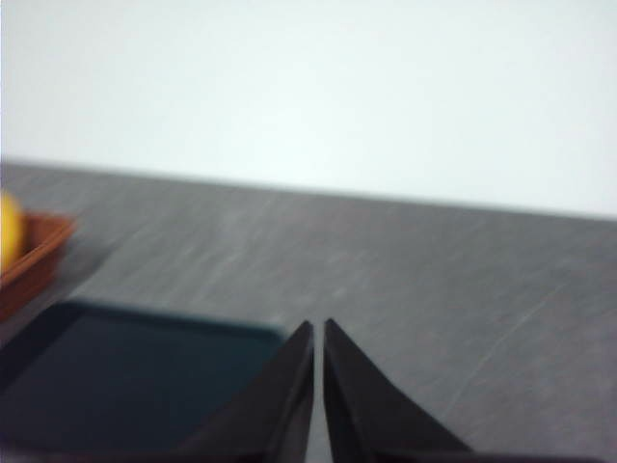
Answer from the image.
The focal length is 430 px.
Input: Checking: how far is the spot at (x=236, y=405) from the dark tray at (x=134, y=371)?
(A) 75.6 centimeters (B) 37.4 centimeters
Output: B
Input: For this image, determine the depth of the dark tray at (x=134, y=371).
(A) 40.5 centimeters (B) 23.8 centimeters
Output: A
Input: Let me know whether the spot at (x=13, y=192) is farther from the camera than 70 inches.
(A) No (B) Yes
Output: A
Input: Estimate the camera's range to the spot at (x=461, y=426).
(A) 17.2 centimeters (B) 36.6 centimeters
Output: B
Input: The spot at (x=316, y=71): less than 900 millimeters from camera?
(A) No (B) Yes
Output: B
